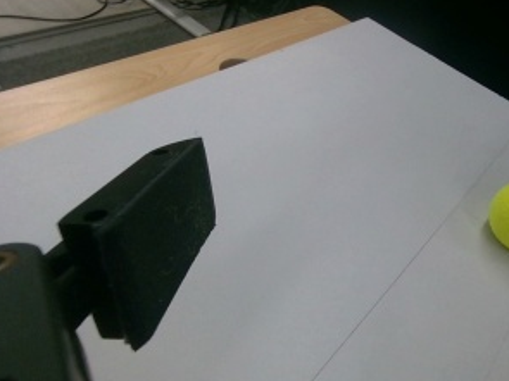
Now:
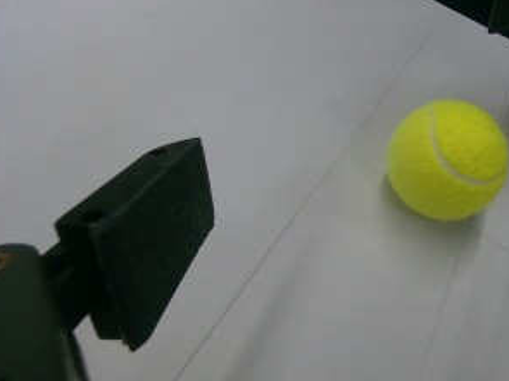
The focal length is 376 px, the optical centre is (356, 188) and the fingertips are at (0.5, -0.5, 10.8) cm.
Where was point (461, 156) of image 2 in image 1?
out of view
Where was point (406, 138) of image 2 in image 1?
[504, 199]
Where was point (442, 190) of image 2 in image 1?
out of view
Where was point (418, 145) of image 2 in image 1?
out of view
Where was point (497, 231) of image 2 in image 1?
out of view
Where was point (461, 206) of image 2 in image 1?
out of view
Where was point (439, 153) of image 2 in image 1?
out of view
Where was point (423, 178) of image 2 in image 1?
out of view
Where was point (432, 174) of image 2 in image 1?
out of view
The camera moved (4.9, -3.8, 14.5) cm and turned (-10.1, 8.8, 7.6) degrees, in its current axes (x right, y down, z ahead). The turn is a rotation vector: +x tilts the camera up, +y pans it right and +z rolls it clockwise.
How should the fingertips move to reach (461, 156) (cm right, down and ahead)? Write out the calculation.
In image 1: out of view, so can't triangulate
Depth by eye ≈ 18.0 cm
Right of the camera = (x − centre x) × depth / focal length = (461 − 356) × 18.0 / 376 = 5.0 cm
Down from the camera = (y − centre y) × depth / focal length = (156 − 188) × 18.0 / 376 = -1.5 cm
From the fingertips = (right, down, depth) − fingertips = (5.0, -1.5, 18.0) − (0.5, -0.5, 10.8) = (4.5, -1.0, 7.2) cm
Between the fingers? no
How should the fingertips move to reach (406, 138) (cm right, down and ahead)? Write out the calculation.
In image 1: (504, 199)
Lens distortion: small
With the camera's turn undone = (504, 199) rotated by (10.1, -8.8, -7.6) degrees = (438, 118)
Parallax in x = 438 − 406 = 32 px
Pixels from centre = 438 − 356 = 82 px
Depth = (focal length × move right − pixels from centre × move ahead) / parallax = (376 × 4.9 − 82 × 14.5) / 32 = (1842.4 − 1189) / 32 = 653.4 / 32 = 20.4 cm
Right of the camera = (x − centre x) × depth / focal length = (406 − 356) × 20.4 / 376 = 2.7 cm
Down from the camera = (y − centre y) × depth / focal length = (138 − 188) × 20.4 / 376 = -2.7 cm
From the fingertips = (right, down, depth) − fingertips = (2.7, -2.7, 20.4) − (0.5, -0.5, 10.8) = (2.2, -2.2, 9.6) cm
Between the fingers? no
